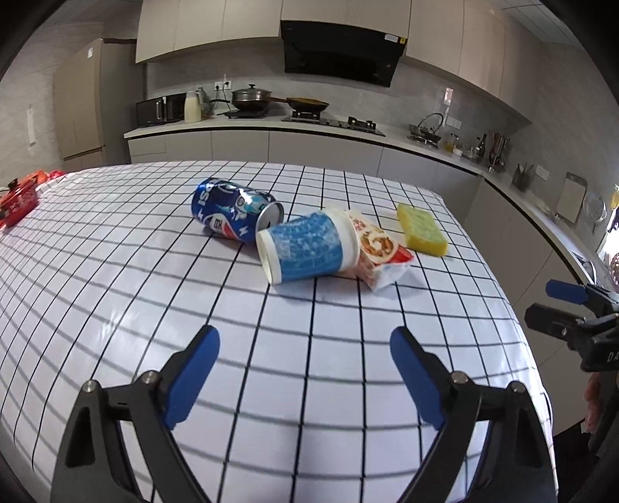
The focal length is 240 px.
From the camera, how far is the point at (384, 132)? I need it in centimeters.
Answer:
154.0 centimeters
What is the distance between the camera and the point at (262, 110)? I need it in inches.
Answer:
60.1 inches
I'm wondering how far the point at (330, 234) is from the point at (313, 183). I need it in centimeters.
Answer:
26.0 centimeters
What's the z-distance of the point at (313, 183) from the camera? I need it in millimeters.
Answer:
440 millimeters
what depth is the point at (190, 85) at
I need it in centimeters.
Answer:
152.8 centimeters
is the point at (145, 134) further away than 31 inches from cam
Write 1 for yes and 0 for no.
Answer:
1
